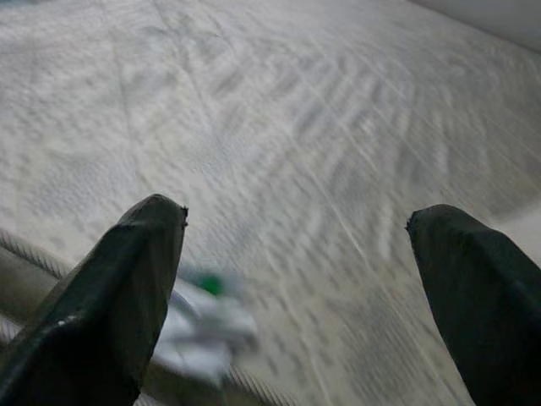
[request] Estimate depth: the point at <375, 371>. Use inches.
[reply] 10.5 in
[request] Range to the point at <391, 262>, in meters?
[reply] 0.345 m
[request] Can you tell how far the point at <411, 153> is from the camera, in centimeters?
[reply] 49.6 cm
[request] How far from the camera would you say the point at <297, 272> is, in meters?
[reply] 0.311 m
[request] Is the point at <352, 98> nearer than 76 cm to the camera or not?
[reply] Yes
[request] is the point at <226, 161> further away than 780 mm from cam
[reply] No
